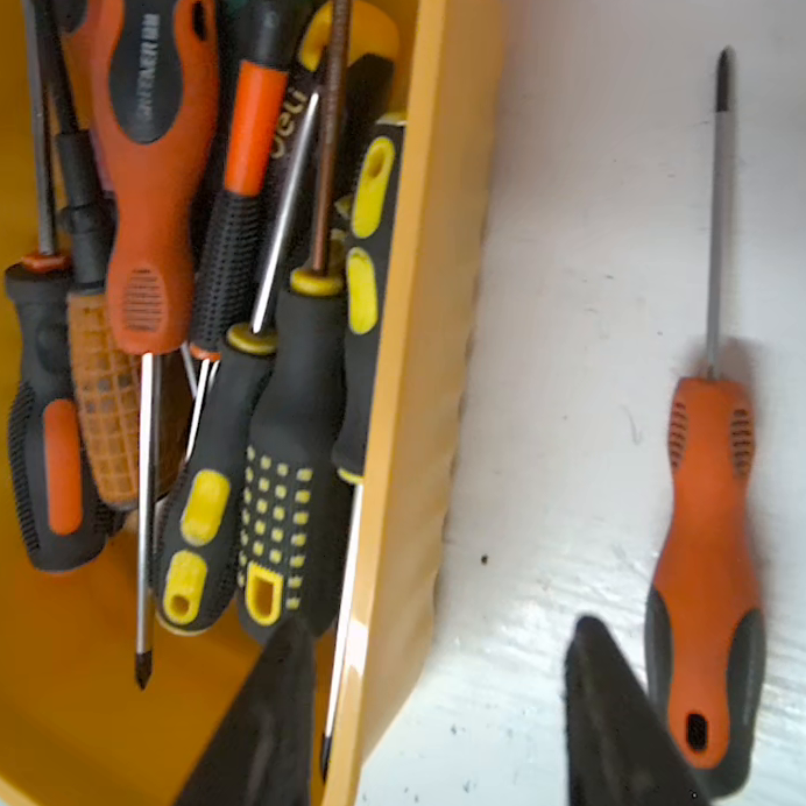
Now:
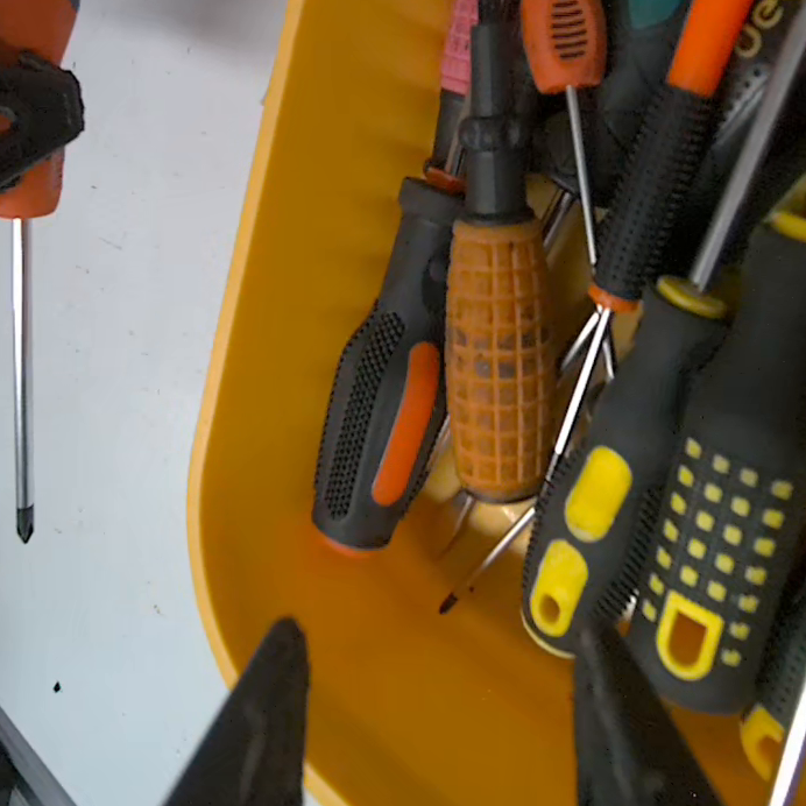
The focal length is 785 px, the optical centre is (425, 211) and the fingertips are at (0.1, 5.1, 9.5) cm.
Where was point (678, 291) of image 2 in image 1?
[241, 338]
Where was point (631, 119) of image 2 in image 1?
[202, 210]
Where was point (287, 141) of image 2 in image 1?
out of view
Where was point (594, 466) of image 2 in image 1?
[200, 487]
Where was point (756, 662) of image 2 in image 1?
[317, 602]
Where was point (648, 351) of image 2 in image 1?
[229, 387]
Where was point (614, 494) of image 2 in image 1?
[217, 504]
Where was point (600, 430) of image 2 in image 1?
[202, 457]
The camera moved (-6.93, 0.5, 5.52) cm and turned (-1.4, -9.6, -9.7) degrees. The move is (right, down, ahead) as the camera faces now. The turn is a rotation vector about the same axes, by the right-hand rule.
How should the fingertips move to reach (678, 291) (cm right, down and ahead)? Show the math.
In image 1: (241, 338)
Lens distortion: small
Without the rotation = (241, 338) rotated by (1.4, 9.6, 9.7) degrees = (359, 294)
Shift in x = 359 - 678 = -319 px
Pixels from centre = 359 - 425 = -66 px
Depth = (focal length · move right - pixels from centre · move ahead) / shift = (785 · (-6.93) - (-66) · 5.52) / (-319) = (-5440.05 - (-364.32)) / (-319) = -5075.73 / (-319) = 15.9 cm
Right of the camera = (x - centre x) · depth / focal length = (678 - 425) · 15.9 / 785 = 5.1 cm
Down from the camera = (y - centre y) · depth / focal length = (291 - 211) · 15.9 / 785 = 1.6 cm
From the fingertips = (right, down, depth) - fingertips = (5.1, 1.6, 15.9) - (0.1, 5.1, 9.5) = (5.0, -3.5, 6.4) cm
Between the fingers? no
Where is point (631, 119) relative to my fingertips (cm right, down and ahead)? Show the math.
In image 1: (202, 210)
Lens distortion: small
Without the rotation = (202, 210) rotated by (1.4, 9.6, 9.7) degrees = (343, 166)
Shift in x = 343 - 631 = -288 px
Pixels from centre = 343 - 425 = -82 px
Depth = (focal length · move right - pixels from centre · move ahead) / shift = (785 · (-6.93) - (-82) · 5.52) / (-288) = (-5440.05 - (-452.64)) / (-288) = -4987.41 / (-288) = 17.3 cm
Right of the camera = (x - centre x) · depth / focal length = (631 - 425) · 17.3 / 785 = 4.5 cm
Down from the camera = (y - centre y) · depth / focal length = (119 - 211) · 17.3 / 785 = -2.0 cm
From the fingertips = (right, down, depth) - fingertips = (4.5, -2.0, 17.3) - (0.1, 5.1, 9.5) = (4.4, -7.1, 7.8) cm
Between the fingers? no
